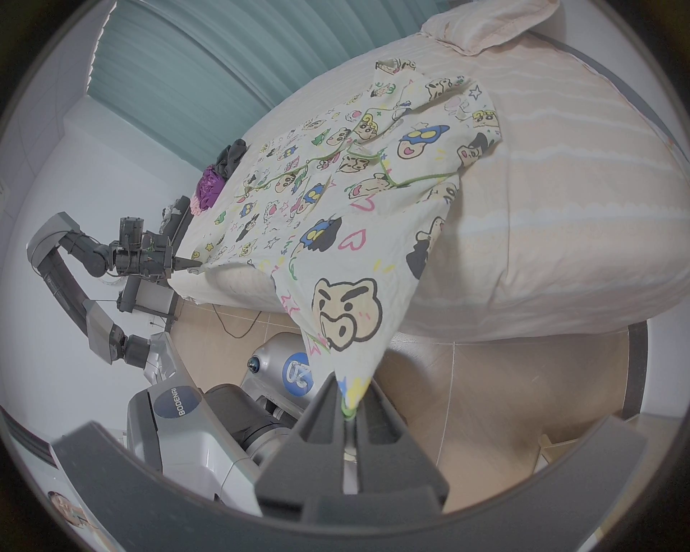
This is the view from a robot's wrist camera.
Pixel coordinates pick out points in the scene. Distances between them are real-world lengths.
* **distance between point column 447, row 183 and point column 187, row 213:** 294.4 centimeters
* **distance between point column 239, row 391 and point column 264, row 417:** 10.3 centimeters
* **distance between point column 231, row 324 and point column 200, row 322:** 67.0 centimeters
* **point column 447, row 183 camera depth:** 12.7 centimeters
* **point column 239, row 391/point column 187, row 213 farther from lens:** point column 187, row 213
* **range to point column 200, row 322:** 139.6 centimeters
* **point column 231, row 324 camera depth:** 107.1 centimeters
* **range to point column 392, row 115:** 21.3 centimeters
